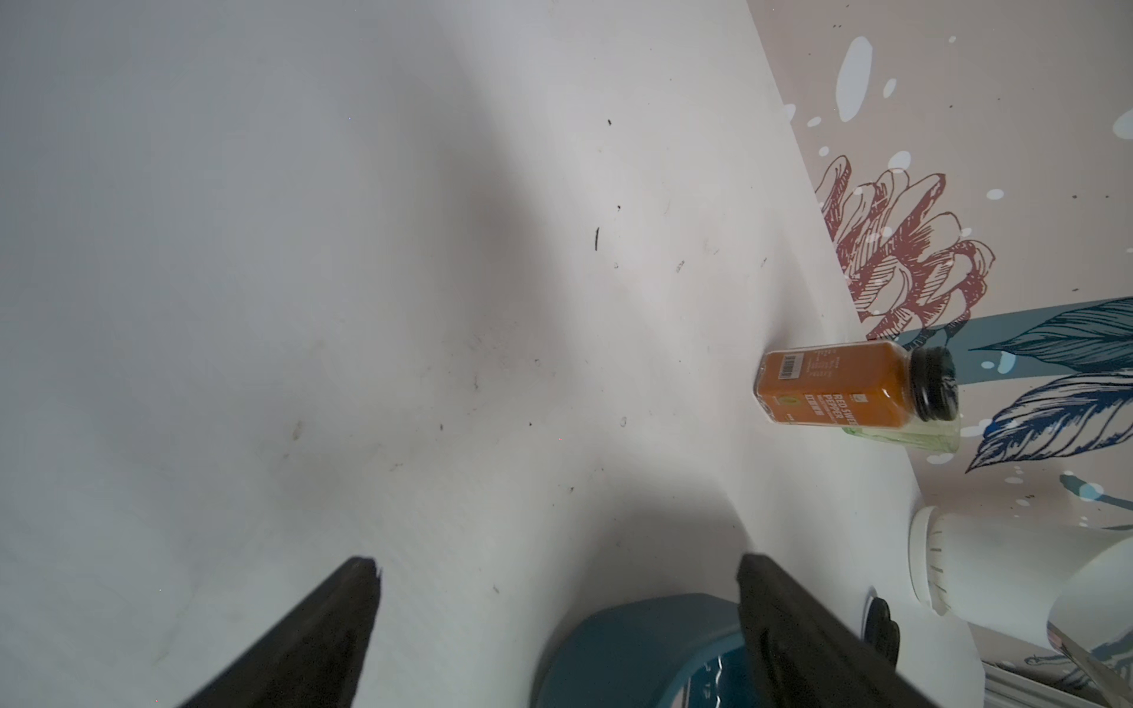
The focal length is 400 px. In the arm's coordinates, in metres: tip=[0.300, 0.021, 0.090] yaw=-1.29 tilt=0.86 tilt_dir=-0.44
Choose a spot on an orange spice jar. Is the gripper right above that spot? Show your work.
Orange spice jar: pixel (871, 384)
Going straight down, the gripper lands at: (436, 504)
Offset right in the picture ≈ 0.246 m
Offset up in the picture ≈ 0.047 m
Picture right, in the arm's axes = (cos(yaw), sin(yaw)) = (cos(-1.29), sin(-1.29)) = (0.277, -0.961)
Picture up, in the arm's axes = (-sin(yaw), cos(yaw)) = (0.961, 0.277)
Move = offset right × picture right + offset up × picture up = 0.246 × (0.277, -0.961) + 0.047 × (0.961, 0.277) = (0.113, -0.223) m
Goal = tip + move = (0.300, 0.021) + (0.113, -0.223) = (0.413, -0.202) m
Distance to move = √(0.113² + (-0.223)²) = 0.250 m
Lined up (within 0.02 m)? 0.250 ≥ 0.02, so no
